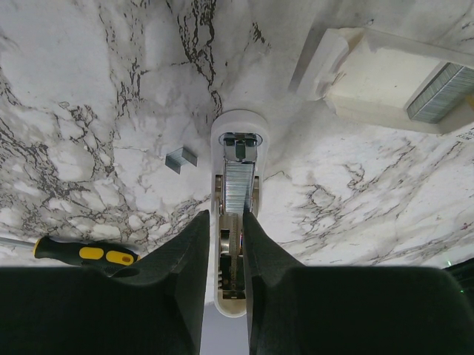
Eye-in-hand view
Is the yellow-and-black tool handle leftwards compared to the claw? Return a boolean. true
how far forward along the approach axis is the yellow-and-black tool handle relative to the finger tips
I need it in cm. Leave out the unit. 2.7
